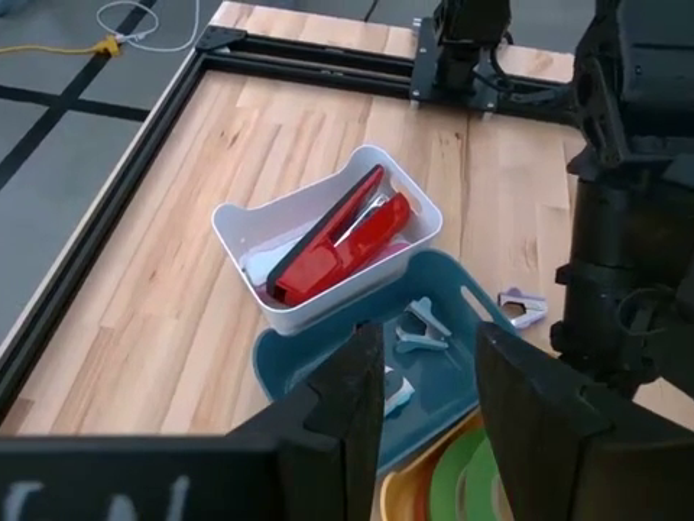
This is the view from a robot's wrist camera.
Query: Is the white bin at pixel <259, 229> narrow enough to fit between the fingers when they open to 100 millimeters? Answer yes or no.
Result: no
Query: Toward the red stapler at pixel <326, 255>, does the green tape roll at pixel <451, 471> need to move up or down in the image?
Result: up
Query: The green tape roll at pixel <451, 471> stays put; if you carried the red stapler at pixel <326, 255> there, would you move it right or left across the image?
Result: right
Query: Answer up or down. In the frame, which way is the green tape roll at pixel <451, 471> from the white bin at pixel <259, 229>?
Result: down
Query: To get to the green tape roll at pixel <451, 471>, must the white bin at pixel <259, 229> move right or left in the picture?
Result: right
